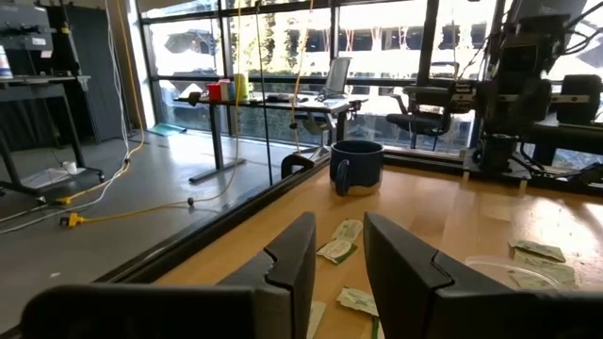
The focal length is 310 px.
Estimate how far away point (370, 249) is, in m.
0.095
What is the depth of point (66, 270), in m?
1.723
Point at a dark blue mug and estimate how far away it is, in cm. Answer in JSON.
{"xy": [356, 154], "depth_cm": 55.5}
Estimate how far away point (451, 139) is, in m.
2.894
